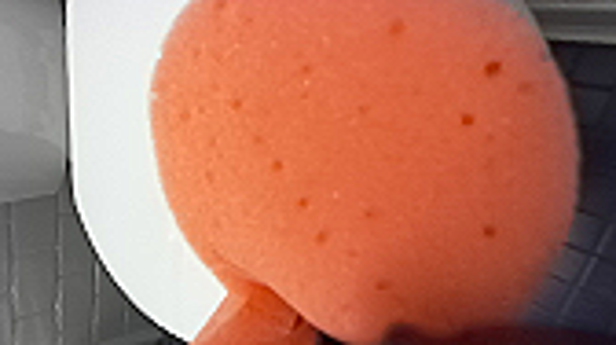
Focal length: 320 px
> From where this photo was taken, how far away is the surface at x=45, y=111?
46.8 cm
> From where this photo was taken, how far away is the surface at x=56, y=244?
71.9 cm
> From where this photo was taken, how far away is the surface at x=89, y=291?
81.8 cm
